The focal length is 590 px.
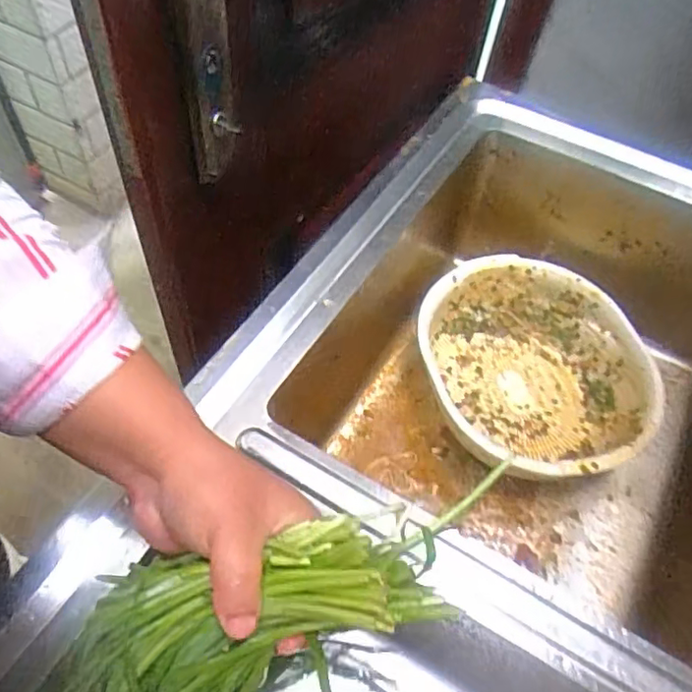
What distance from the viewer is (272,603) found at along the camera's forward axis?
28.6 centimetres

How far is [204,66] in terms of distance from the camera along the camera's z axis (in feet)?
1.442

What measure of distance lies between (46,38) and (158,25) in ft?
3.266

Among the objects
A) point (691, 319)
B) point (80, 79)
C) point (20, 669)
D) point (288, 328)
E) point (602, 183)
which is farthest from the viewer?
point (80, 79)

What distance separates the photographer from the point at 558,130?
2.422 feet

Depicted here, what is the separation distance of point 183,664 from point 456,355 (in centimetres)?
60.7

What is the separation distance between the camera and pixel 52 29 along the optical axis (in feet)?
3.836

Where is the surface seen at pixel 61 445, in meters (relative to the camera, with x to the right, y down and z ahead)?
(-0.155, 0.054, 0.322)

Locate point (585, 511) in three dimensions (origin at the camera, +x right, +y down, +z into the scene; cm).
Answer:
(29.3, 20.3, 72.5)

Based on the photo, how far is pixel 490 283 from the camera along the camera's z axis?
0.844 meters

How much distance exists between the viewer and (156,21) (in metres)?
0.410

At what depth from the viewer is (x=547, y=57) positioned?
1.013m

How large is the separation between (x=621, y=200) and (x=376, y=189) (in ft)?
0.996

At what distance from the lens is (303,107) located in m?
0.548

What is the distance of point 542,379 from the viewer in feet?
2.757

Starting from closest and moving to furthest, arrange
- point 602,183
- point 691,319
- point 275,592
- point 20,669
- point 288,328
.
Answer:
point 275,592 < point 20,669 < point 288,328 < point 602,183 < point 691,319

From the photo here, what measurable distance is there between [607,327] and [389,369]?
298 millimetres

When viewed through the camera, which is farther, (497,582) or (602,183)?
(602,183)

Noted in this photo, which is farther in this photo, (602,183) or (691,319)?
(691,319)

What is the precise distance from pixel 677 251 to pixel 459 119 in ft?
1.048

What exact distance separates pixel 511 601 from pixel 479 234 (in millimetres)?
578

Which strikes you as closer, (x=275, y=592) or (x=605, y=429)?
(x=275, y=592)

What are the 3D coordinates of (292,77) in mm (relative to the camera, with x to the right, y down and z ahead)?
(-46, -230, 507)
